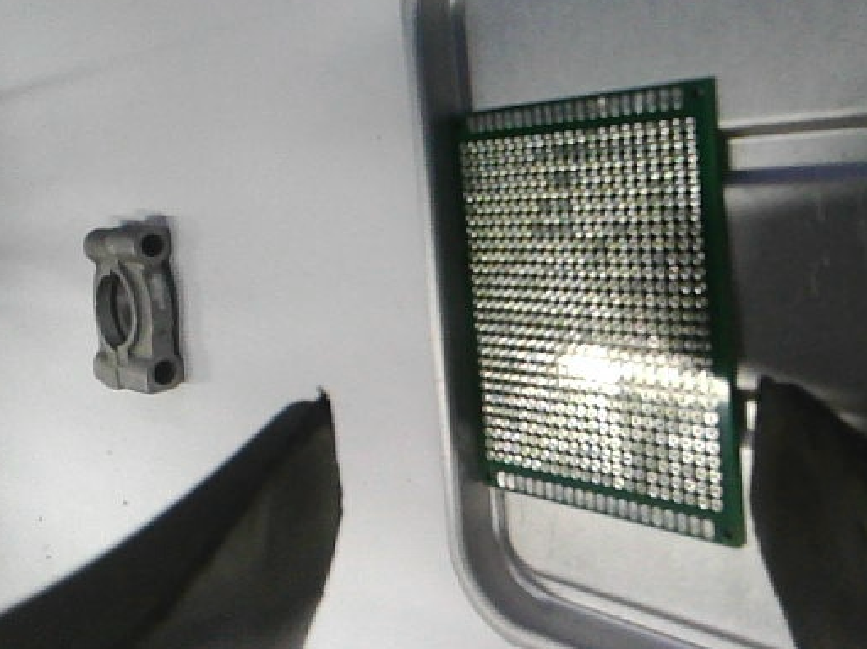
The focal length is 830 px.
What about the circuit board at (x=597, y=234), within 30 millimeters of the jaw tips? nope
